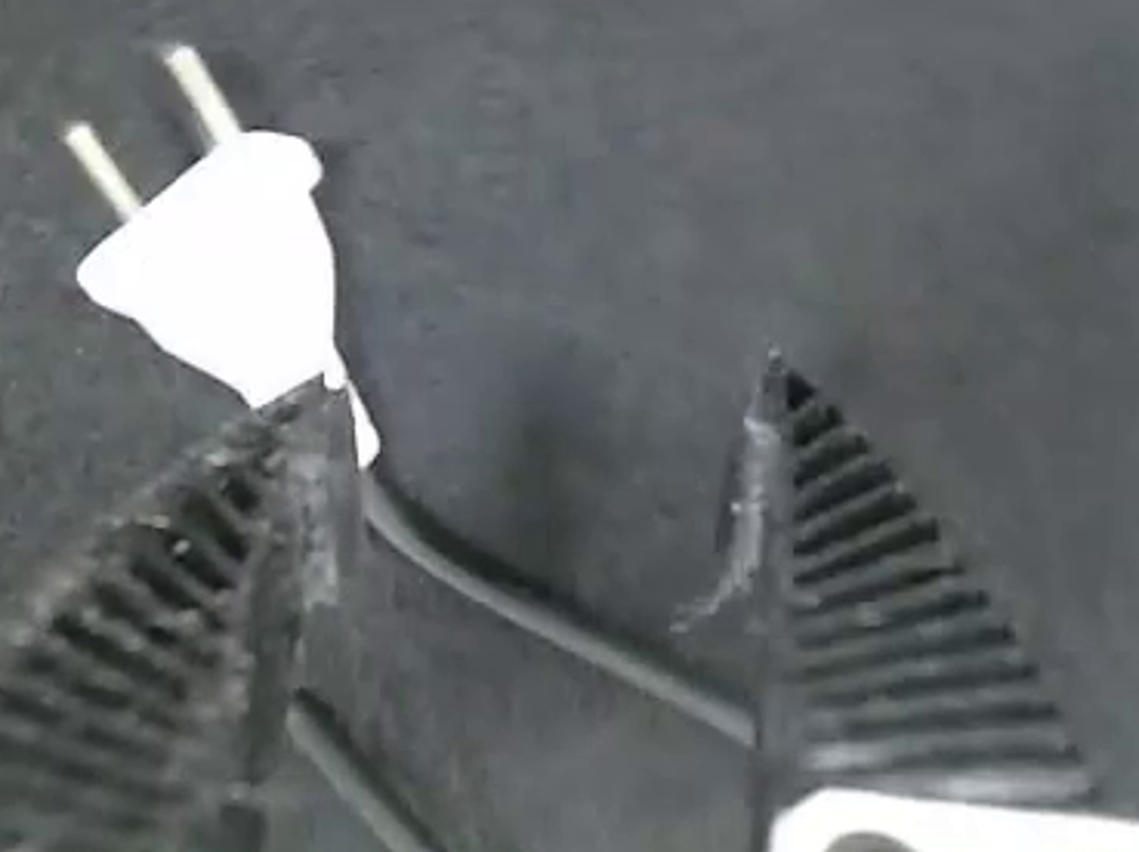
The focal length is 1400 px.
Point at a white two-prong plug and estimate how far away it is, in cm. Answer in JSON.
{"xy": [223, 257], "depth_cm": 15.9}
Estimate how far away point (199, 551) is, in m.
0.105
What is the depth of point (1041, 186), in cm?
16.2
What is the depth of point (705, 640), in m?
0.185
